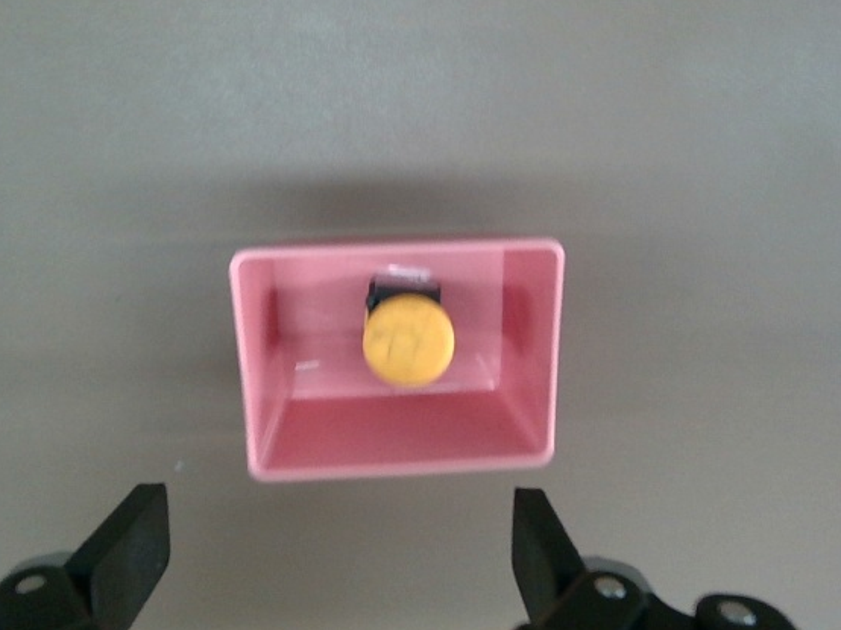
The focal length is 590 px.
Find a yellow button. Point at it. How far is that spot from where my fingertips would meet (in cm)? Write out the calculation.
Where the fingertips would meet: pixel (346, 503), depth ~ 16.4 cm
Yellow button: pixel (409, 336), depth ~ 24.7 cm
Ahead = object depth - fingertip depth = 24.7 - 16.4 = 8.3 cm
Right of the fingertips ~ 2.1 cm
Down from the fingertips ~ -4.0 cm
Straight-line distance = sqrt(ahead**2 + right**2 + down**2) = sqrt(8.3**2 + 2.1**2 + (-4.0)**2) = 9.4 cm
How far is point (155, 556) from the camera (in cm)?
13.9
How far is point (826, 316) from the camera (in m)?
0.350
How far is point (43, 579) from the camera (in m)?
0.104
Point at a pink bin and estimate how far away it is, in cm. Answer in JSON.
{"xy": [322, 419], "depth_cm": 31.9}
